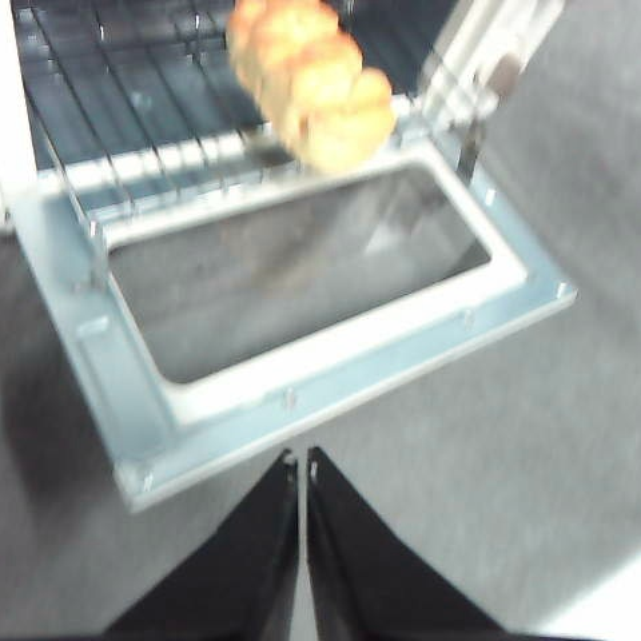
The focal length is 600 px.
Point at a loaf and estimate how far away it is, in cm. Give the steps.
Pixel: (327, 106)
Edge pixels: (261, 108), (356, 43)
Apparent span = √((356 - 261)² + (108 - 43)²) = 115 px
Physical span ≈ 5.8 cm
Distance = focal length × physical span / apparent span = 600 × 5.8 / 115 = 30.3 cm
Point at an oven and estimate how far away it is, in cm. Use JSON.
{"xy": [235, 293], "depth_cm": 36.6}
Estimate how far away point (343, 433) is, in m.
0.341
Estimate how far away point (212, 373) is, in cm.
33.7
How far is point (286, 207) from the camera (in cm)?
40.9
